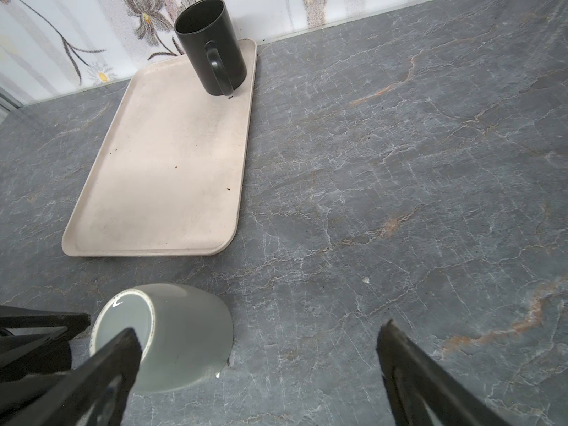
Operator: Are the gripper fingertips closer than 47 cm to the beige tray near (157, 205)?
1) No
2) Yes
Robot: 2
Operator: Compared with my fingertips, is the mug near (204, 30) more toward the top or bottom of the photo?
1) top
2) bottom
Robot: 1
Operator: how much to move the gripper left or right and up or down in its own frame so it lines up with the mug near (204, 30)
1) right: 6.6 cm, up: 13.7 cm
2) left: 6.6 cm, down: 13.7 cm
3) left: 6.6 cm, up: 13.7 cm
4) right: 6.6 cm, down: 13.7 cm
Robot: 3
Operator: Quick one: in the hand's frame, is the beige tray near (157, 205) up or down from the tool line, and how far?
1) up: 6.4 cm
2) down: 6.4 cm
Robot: 2
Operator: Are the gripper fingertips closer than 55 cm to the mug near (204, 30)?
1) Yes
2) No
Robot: 1
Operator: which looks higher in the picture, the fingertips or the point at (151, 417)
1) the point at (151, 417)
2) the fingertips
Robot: 2
